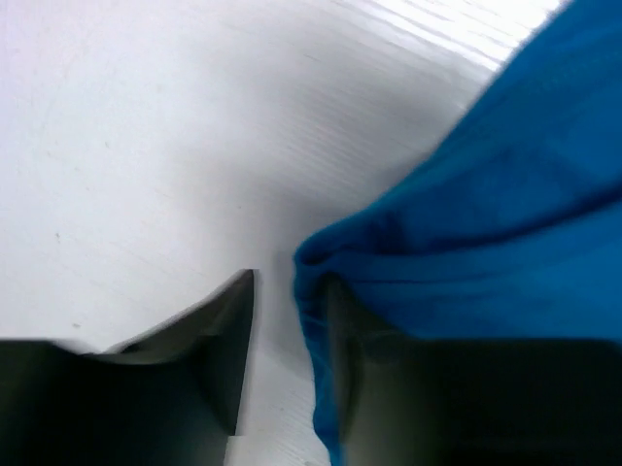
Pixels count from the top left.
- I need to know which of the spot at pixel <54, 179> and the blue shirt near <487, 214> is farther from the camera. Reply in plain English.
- Given the spot at pixel <54, 179> and the blue shirt near <487, 214>, the farther one from the lens is the spot at pixel <54, 179>.
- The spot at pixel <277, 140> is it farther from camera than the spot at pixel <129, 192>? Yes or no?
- No
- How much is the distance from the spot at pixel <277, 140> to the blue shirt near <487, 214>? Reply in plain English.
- Between the spot at pixel <277, 140> and the blue shirt near <487, 214>, the distance is 8.5 centimeters.
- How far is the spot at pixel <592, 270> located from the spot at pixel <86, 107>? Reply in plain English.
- Taking depth into account, the spot at pixel <592, 270> and the spot at pixel <86, 107> are 22.1 centimeters apart.
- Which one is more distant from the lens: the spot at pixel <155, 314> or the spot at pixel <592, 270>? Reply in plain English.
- Between the spot at pixel <592, 270> and the spot at pixel <155, 314>, the one that lies farther from the camera is the spot at pixel <155, 314>.
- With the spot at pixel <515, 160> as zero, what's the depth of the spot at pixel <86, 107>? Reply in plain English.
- In this image, the spot at pixel <86, 107> is behind the spot at pixel <515, 160> by roughly 5.0 centimeters.
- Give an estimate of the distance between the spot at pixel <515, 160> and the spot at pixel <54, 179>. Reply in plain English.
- The distance of the spot at pixel <515, 160> from the spot at pixel <54, 179> is about 21.7 centimeters.
